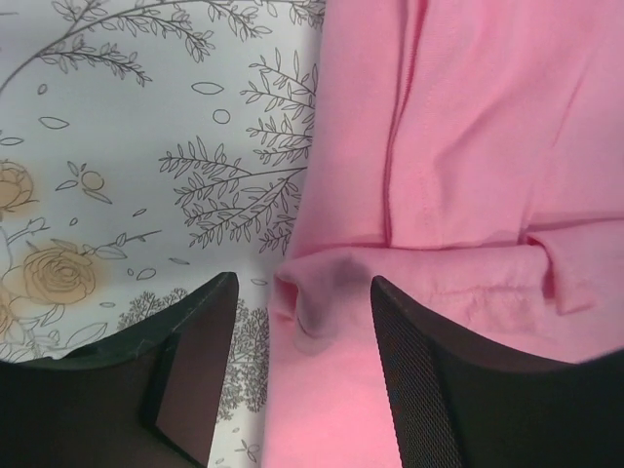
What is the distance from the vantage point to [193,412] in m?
0.096

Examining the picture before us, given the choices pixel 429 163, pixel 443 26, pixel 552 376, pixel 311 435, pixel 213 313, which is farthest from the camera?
pixel 311 435

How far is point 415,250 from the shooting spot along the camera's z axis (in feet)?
0.565

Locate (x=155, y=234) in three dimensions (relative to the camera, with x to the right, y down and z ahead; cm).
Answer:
(-6.2, -0.1, 15.8)

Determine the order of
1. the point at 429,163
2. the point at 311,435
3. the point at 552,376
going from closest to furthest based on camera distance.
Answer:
the point at 552,376 → the point at 429,163 → the point at 311,435

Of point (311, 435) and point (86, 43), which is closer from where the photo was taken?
point (86, 43)

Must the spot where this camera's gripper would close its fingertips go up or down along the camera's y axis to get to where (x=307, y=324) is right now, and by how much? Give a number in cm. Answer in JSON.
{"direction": "down", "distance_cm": 1.9}

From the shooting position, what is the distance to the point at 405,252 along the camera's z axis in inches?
6.64

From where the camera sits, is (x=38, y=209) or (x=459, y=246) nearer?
(x=38, y=209)

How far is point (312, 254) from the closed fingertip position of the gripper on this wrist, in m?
0.018

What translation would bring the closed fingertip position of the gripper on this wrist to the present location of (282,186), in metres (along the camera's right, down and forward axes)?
(-0.008, -0.040, 0.014)

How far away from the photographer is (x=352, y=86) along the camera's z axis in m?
0.145

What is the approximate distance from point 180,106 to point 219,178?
31 millimetres

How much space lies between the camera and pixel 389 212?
16.4 cm

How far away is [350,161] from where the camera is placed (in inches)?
6.12

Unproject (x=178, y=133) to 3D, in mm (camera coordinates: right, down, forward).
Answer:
(-48, -40, 146)

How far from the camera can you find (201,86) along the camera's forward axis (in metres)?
0.141

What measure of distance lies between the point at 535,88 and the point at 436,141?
0.050 metres

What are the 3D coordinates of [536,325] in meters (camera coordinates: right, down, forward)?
(0.113, 0.043, 0.185)

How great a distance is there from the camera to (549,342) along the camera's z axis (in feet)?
0.684

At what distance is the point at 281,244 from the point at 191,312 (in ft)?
0.251

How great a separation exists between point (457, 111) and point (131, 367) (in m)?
0.147

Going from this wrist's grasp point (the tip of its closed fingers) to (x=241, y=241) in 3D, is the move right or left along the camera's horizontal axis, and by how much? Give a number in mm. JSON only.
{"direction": "left", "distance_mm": 26}

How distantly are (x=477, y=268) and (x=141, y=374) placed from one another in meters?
0.149

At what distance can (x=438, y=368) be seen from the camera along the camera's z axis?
7.3 cm

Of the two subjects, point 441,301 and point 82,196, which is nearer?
point 82,196

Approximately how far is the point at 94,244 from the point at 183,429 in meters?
0.097
